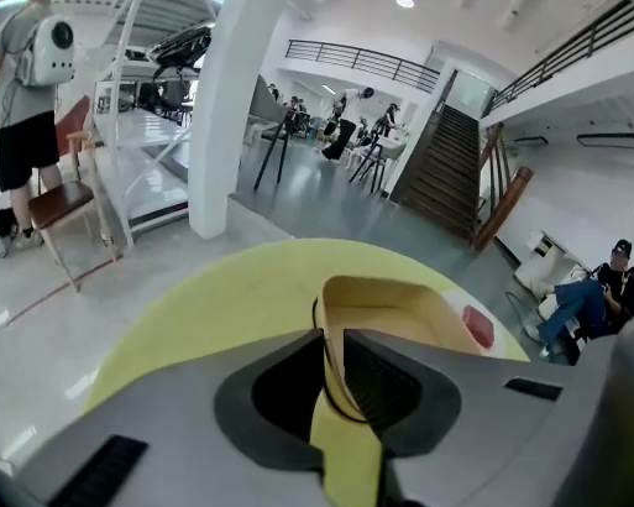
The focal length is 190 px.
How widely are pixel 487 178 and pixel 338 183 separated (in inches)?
137.90

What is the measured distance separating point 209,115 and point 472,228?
124.94 inches

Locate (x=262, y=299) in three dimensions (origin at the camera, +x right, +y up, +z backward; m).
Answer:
(-0.059, -0.050, -0.199)

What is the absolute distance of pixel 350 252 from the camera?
317mm

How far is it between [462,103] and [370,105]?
10.514 feet

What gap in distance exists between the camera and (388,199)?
2332 millimetres

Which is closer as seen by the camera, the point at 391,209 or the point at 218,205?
the point at 218,205

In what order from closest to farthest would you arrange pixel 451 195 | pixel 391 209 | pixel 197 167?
1. pixel 197 167
2. pixel 391 209
3. pixel 451 195

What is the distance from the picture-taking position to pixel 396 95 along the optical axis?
4.129 meters

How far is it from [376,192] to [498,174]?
2.116 meters

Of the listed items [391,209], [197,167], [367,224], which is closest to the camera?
[197,167]

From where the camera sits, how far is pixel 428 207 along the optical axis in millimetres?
2292

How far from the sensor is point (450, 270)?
4.373ft

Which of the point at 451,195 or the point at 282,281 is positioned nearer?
the point at 282,281

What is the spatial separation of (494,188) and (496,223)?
0.895 metres

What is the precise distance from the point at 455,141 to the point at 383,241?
370.4cm

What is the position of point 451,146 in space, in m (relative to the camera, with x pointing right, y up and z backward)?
(2.726, 2.175, -2.859)

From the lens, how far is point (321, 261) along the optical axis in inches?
10.84

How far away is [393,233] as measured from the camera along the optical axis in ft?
5.015

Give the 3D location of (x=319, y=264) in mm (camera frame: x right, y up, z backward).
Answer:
(3, -15, -269)

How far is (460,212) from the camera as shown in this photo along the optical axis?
2270 millimetres

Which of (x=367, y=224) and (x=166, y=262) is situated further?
(x=367, y=224)

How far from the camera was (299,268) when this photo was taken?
0.823ft
